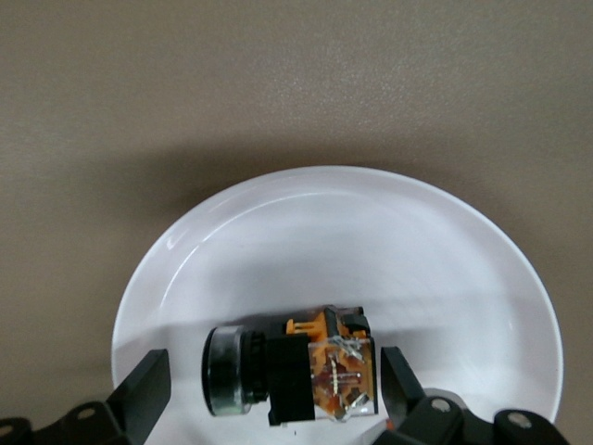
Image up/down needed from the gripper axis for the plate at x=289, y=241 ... up
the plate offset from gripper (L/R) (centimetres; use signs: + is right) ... +0.7
